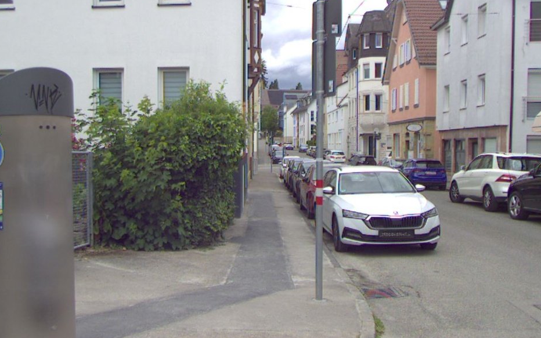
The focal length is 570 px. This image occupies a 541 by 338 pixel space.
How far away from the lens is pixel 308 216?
15.2 metres

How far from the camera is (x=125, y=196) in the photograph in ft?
29.6

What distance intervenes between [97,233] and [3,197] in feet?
22.6

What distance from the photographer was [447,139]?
3351 cm

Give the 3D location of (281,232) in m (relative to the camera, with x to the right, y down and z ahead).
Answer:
(0.21, 1.23, 11.62)

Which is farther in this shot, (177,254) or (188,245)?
(188,245)

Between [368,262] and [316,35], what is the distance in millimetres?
4129

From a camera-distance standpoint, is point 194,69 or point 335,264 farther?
point 194,69

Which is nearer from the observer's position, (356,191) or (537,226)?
(356,191)

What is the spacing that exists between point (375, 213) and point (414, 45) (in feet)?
103

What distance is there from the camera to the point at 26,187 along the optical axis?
2.68 meters

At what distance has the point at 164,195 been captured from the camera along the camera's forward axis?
9.40m

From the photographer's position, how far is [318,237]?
11234 mm

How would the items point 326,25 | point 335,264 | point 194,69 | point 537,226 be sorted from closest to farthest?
point 326,25, point 335,264, point 537,226, point 194,69

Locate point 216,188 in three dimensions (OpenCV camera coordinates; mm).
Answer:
(-1076, 380, 11221)

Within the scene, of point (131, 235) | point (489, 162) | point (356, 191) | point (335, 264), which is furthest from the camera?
point (489, 162)

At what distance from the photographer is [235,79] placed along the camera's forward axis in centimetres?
1485

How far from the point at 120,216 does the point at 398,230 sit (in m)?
4.66

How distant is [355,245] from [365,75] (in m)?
52.0

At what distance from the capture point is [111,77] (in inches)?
593

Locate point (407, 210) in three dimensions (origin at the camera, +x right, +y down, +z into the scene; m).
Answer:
(2.28, 0.67, 9.99)

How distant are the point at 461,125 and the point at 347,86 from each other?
135 feet

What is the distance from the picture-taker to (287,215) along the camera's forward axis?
14.8m
